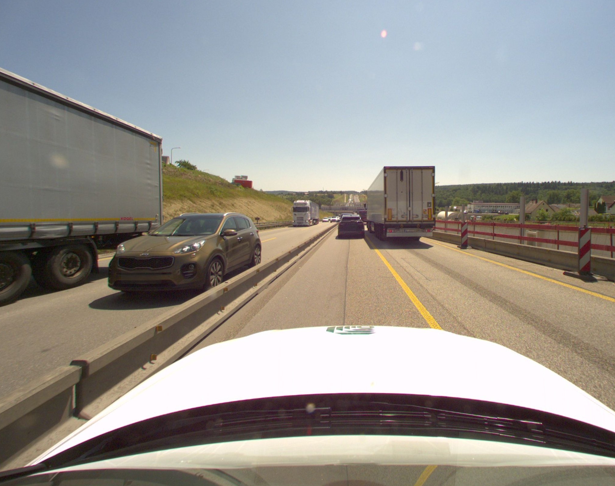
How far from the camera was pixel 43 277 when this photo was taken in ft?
21.8

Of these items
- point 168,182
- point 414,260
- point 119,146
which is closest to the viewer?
point 119,146

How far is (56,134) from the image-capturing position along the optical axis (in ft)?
21.4

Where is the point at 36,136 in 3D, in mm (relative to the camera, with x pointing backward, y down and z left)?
(-6148, -2010, 5054)

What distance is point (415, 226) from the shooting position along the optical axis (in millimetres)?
15810

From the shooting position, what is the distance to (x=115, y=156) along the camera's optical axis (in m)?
8.02

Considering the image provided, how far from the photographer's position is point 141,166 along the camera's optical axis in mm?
8972

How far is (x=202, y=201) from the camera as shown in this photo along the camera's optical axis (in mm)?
37836

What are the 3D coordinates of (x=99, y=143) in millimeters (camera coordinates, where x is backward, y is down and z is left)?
(-7510, -2354, 4841)

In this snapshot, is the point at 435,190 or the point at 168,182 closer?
the point at 168,182

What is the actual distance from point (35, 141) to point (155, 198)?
350 centimetres

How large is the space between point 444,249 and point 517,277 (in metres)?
5.88

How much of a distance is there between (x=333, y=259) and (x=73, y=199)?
22.7 ft

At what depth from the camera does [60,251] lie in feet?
22.4

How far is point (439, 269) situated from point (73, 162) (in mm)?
8956

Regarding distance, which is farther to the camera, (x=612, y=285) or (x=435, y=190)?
(x=435, y=190)

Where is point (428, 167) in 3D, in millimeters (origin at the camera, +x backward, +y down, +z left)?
(-13673, -3659, -6016)

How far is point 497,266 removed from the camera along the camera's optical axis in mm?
7881

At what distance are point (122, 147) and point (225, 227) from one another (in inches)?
135

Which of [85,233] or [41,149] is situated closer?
[41,149]

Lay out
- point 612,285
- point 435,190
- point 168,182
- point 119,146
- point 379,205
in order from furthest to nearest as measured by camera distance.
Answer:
point 379,205, point 435,190, point 168,182, point 119,146, point 612,285

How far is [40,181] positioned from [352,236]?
16.9 metres

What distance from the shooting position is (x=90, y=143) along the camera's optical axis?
7.29m
